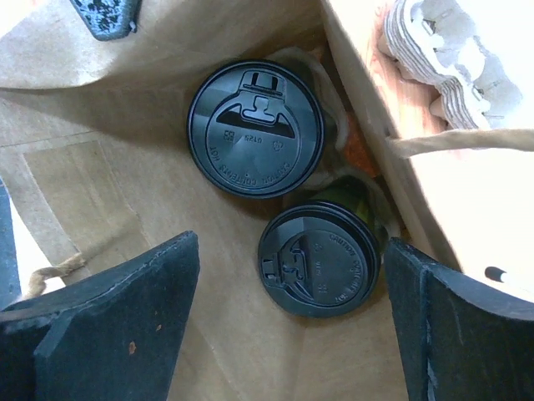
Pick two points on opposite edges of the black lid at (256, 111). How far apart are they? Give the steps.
True size ≈ 7.7 cm
Opposite edges: (256, 61), (256, 197)
Apparent size = 197 − 61 = 136 px
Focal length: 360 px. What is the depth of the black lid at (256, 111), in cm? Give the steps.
Depth = focal length × true size / apparent size = 360 × 7.7 / 136 = 20.4 cm
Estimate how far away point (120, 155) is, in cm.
17.2
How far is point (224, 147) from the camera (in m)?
0.210
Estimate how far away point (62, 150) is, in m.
0.142
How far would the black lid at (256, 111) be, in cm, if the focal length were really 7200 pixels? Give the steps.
Depth = focal length × true size / apparent size = 7200 × 7.7 / 136 = 407.6 cm
